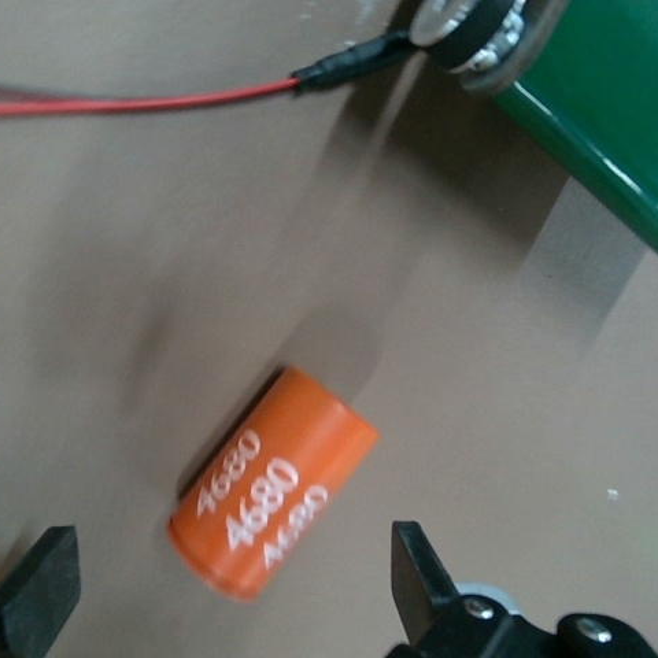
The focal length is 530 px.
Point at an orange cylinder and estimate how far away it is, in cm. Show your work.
Pixel: (274, 501)
Endpoints: (196, 572), (334, 396)
Span in pixels = sqrt((334 - 196)**2 + (572 - 396)**2) = 224 px
Real span ~ 8.0 cm
Distance = focal length * real span / span in pixels = 530 * 8.0 / 224 = 18.9 cm
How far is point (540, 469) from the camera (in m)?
0.293
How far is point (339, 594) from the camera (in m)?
0.264
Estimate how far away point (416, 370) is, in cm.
24.7
